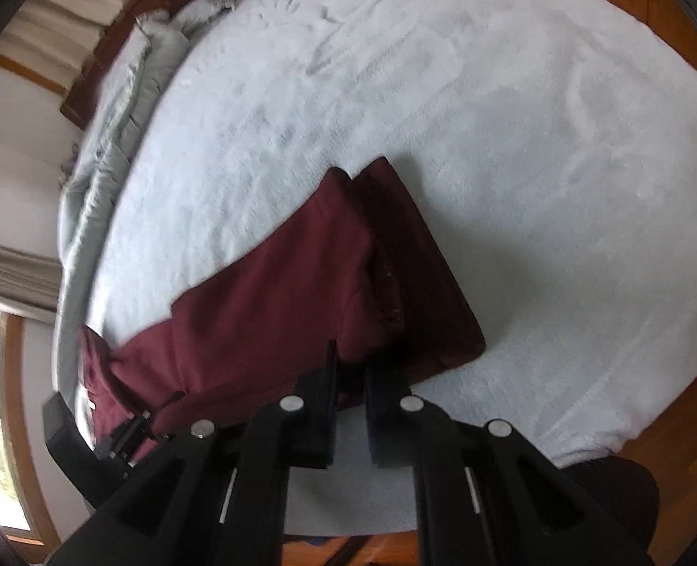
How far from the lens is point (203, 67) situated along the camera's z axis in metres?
0.60

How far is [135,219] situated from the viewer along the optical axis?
22.00 inches

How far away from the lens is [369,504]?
0.510 ft

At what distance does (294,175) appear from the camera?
24.1cm

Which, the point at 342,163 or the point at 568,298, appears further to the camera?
the point at 342,163

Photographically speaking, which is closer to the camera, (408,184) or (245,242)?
(408,184)

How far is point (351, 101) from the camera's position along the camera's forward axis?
0.22 m

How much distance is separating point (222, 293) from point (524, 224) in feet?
0.68

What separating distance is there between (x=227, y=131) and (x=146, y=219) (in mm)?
309

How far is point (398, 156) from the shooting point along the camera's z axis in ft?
0.61

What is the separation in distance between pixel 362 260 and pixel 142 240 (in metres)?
0.55

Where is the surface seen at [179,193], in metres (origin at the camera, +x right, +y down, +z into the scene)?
(-0.278, -0.146, 0.400)

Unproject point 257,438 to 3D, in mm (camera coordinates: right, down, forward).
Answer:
(-24, 40, 65)

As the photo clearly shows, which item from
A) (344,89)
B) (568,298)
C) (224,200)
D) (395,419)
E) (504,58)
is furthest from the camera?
(224,200)

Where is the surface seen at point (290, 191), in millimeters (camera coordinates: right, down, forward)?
(-51, -79, 239)

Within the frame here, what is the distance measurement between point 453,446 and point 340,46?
376 mm

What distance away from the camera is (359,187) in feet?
0.62

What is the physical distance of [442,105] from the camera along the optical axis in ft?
0.57

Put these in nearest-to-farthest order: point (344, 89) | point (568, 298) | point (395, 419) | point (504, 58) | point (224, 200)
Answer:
point (395, 419)
point (568, 298)
point (504, 58)
point (344, 89)
point (224, 200)

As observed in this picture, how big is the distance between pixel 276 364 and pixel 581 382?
0.17m

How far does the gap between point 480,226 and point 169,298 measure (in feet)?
1.21

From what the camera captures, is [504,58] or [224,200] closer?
[504,58]

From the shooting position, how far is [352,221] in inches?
6.52
